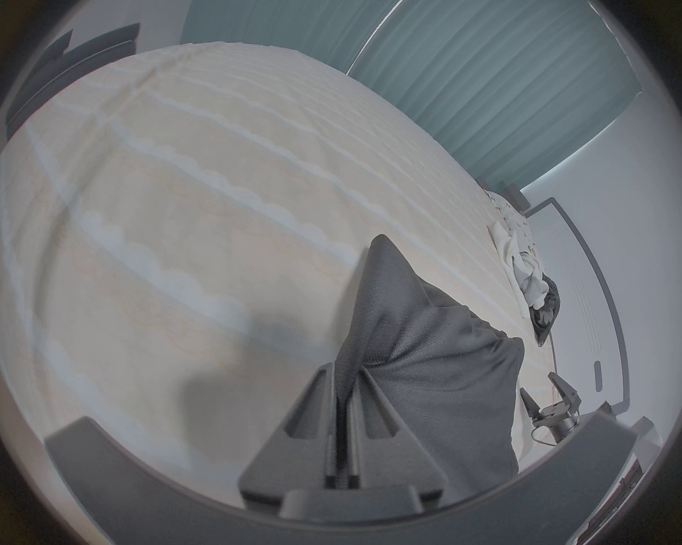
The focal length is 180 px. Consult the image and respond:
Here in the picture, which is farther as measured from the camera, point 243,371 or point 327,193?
point 327,193

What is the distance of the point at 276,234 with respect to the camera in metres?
0.120

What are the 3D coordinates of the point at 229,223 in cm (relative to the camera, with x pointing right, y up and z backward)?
(-7.1, 3.2, -10.6)

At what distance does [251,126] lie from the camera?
0.499 feet

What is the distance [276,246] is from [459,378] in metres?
0.194

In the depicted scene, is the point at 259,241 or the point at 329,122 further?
the point at 329,122

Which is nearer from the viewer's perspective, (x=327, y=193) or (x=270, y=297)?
(x=270, y=297)

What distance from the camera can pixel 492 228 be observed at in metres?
0.476

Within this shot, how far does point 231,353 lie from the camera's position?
0.258 feet

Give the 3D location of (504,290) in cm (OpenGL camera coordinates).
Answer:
(40.8, -4.2, -35.7)

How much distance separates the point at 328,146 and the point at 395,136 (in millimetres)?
300

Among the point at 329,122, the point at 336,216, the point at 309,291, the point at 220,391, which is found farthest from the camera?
the point at 329,122

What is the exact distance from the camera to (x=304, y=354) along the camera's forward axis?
0.320ft

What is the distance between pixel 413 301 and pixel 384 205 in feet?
0.393

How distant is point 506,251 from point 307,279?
1.990 ft

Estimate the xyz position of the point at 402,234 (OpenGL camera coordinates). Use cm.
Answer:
(7.1, 4.3, -19.7)

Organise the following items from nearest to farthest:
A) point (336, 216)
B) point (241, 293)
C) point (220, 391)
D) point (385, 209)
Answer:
point (220, 391) < point (241, 293) < point (336, 216) < point (385, 209)

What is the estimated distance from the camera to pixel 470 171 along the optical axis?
124.4cm

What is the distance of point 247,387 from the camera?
75mm

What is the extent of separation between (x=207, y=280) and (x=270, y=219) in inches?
2.33

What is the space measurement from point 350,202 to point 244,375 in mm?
164

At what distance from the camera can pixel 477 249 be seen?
1.103 ft

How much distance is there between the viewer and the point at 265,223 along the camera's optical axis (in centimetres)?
11.9
